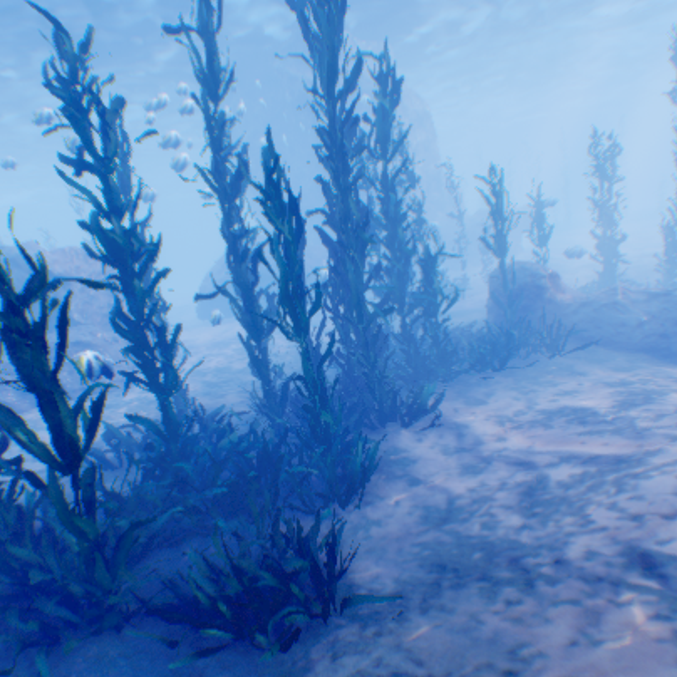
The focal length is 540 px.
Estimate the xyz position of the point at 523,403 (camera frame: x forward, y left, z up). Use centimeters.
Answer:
(960, -329, -120)

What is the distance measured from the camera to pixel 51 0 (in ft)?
64.7

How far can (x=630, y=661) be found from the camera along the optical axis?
308 cm

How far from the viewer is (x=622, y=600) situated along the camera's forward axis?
363cm

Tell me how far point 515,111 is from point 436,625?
224 feet

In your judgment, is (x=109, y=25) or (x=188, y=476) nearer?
(x=188, y=476)

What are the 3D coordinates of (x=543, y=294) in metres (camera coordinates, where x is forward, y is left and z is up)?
(14.45, -5.39, 1.09)

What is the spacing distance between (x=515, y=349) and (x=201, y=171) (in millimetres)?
7935

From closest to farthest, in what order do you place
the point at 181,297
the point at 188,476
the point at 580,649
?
the point at 580,649 < the point at 188,476 < the point at 181,297

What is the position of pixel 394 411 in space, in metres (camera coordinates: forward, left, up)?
(9.72, -1.01, -1.37)

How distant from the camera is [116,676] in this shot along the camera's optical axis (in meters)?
4.47

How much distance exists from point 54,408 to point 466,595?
3791 millimetres

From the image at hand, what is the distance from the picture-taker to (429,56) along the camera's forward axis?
3528cm

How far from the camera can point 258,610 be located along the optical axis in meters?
4.52

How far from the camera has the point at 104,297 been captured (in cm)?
1837

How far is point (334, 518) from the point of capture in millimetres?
6620

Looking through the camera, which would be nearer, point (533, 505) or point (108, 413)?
point (533, 505)

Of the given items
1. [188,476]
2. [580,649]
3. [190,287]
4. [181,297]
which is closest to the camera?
[580,649]

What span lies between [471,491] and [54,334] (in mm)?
13648

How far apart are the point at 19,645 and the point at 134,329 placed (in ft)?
12.3

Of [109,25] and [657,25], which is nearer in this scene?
[109,25]

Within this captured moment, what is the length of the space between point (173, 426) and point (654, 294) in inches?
468

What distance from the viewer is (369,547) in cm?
578
